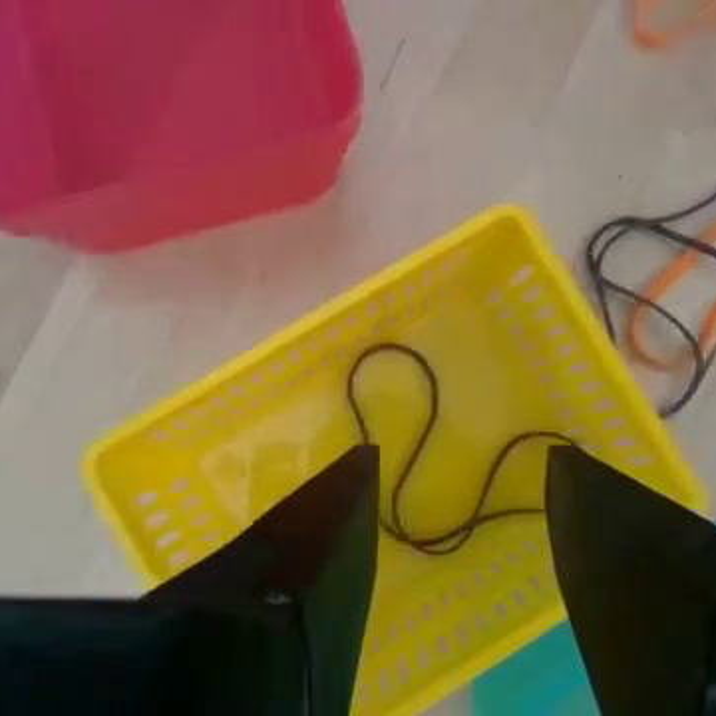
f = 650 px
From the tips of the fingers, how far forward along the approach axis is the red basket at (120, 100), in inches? 6.8 inches
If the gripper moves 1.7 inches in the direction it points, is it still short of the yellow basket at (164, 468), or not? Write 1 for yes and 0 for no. 1
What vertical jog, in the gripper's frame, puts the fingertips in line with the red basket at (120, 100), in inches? up by 2.7 inches
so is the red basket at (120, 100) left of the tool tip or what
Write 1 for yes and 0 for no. 1
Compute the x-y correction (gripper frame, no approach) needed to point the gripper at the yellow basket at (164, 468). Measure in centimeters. left by 8.4 centimeters / down by 5.0 centimeters
